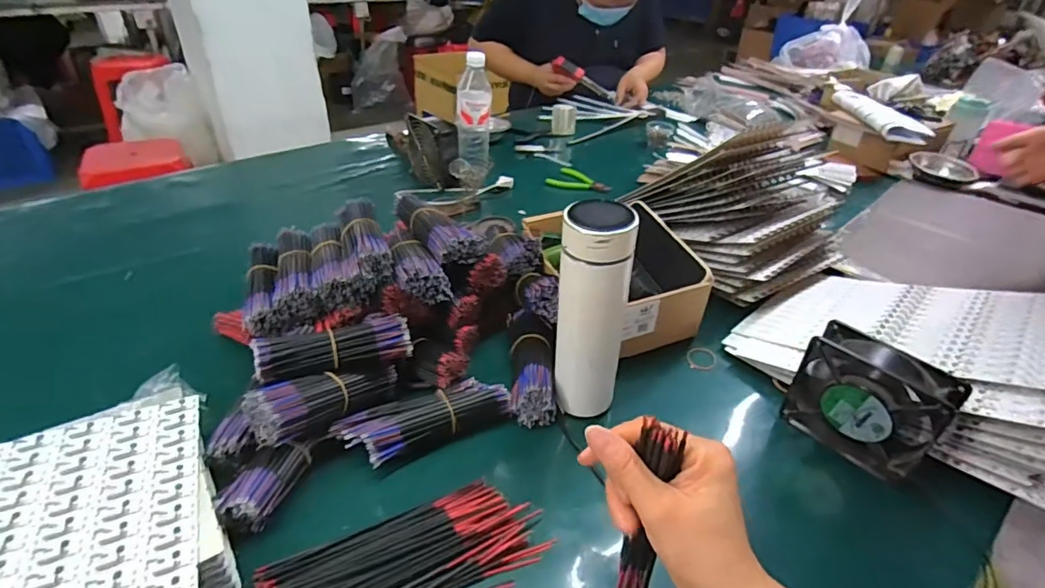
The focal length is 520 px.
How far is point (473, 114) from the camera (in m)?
0.964
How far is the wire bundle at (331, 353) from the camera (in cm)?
52.9
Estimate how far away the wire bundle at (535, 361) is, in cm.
58.8
